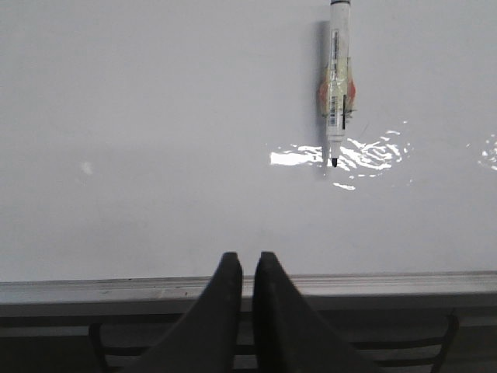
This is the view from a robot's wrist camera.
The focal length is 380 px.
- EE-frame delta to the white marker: right 7.2 cm, then up 3.5 cm, then forward 20.9 cm
